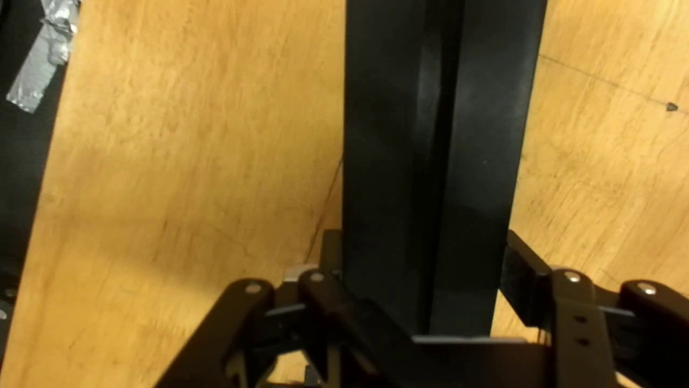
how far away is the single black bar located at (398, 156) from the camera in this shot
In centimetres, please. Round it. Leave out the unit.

14

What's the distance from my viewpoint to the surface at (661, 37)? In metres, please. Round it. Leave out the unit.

0.20

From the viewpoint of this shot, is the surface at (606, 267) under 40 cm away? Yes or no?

yes

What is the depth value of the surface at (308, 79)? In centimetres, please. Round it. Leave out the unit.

20

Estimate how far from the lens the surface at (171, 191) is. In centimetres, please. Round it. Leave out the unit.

21

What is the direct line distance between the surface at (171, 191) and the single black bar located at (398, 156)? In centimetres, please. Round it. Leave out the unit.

13

